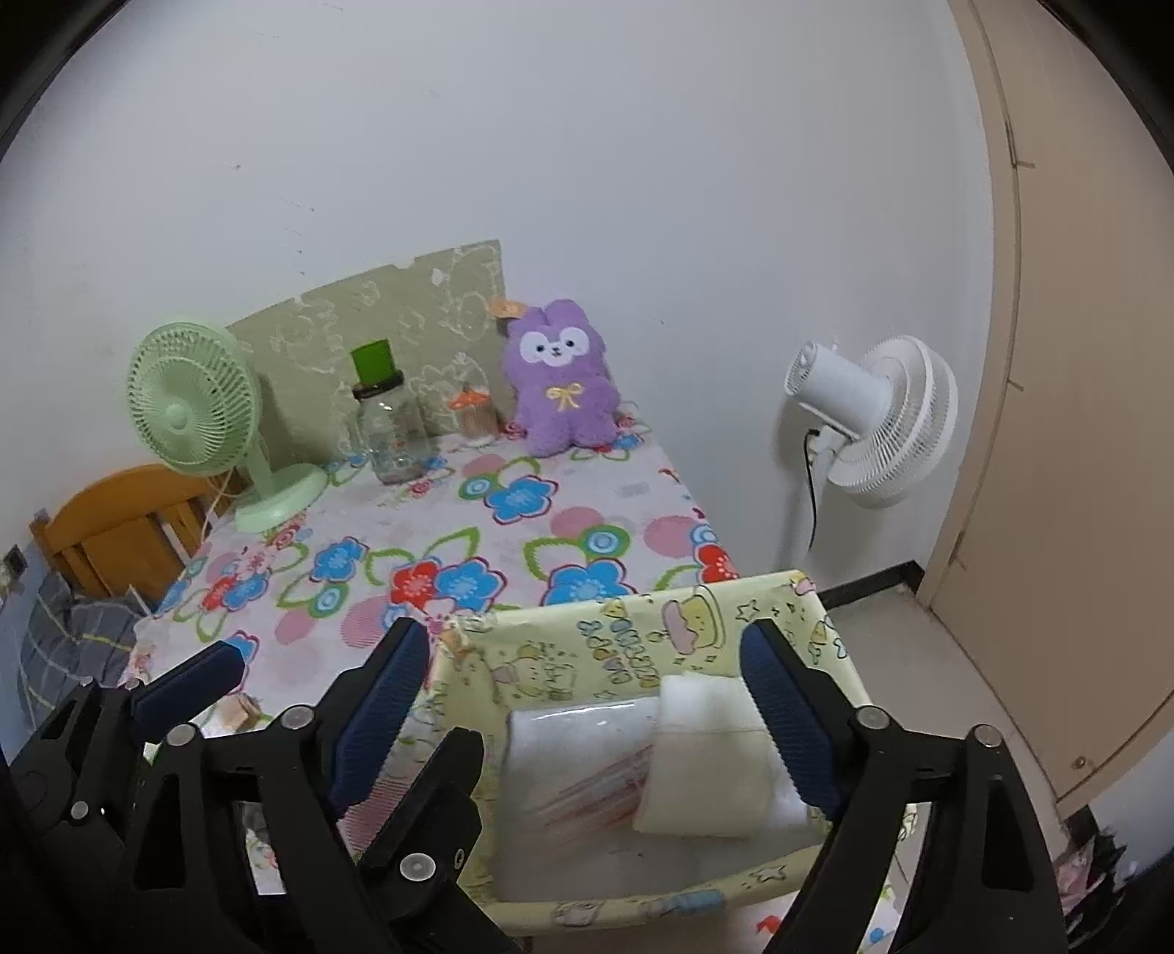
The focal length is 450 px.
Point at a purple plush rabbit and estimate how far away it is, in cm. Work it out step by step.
Position in the image: (562, 375)
Edge pixels: (511, 385), (608, 370)
Size in the image = sqrt((608 - 511)^2 + (385 - 370)^2) = 98 px
Real size ≈ 13.0 cm
Distance = focal length * real size / size in the image = 450 * 13.0 / 98 = 59.7 cm
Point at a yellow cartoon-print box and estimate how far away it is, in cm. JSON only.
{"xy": [632, 646], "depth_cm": 23.5}
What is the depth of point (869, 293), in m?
0.65
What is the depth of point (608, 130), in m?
0.48
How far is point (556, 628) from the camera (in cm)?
22.4
